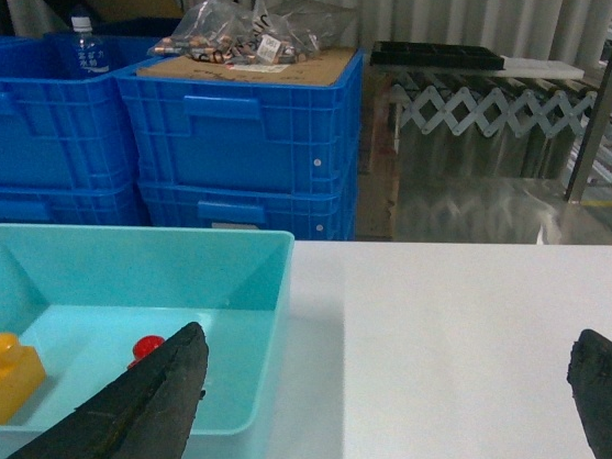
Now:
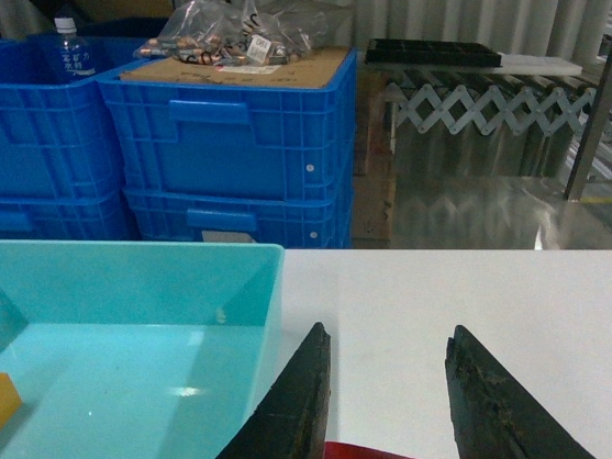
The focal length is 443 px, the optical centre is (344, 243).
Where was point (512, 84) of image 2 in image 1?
[515, 86]
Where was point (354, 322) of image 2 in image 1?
[359, 308]
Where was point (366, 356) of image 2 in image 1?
[370, 339]
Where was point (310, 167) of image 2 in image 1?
[317, 162]
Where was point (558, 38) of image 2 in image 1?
[561, 43]
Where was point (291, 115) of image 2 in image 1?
[300, 111]
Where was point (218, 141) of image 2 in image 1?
[229, 135]
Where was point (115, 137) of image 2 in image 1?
[130, 131]
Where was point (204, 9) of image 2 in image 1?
[216, 9]
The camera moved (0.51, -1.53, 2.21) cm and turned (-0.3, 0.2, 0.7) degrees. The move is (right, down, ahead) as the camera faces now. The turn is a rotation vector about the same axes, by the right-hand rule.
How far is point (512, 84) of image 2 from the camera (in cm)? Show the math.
Match in image 1: (515, 86)
Lens distortion: small
Without the rotation = (515, 86) rotated by (0.3, -0.2, -0.7) degrees = (512, 82)
Shift in y = 82 − 84 = -2 px, too small to triangulate
Depth by eye ≈ 149.1 cm
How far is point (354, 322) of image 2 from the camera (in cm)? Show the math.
Match in image 1: (359, 308)
Lens distortion: small
Without the rotation = (359, 308) rotated by (0.3, -0.2, -0.7) degrees = (358, 305)
Shift in y = 305 − 322 = -17 px
Pixels from centre = 305 − 243 = 62 px
Depth = (focal length × move down − pixels from centre × move ahead) ÷ shift = (443 × (-1.53) − 62 × 2.21) ÷ (-17) = (-677.79 − 137.02) ÷ (-17) = -814.81 ÷ (-17) = 47.9 cm
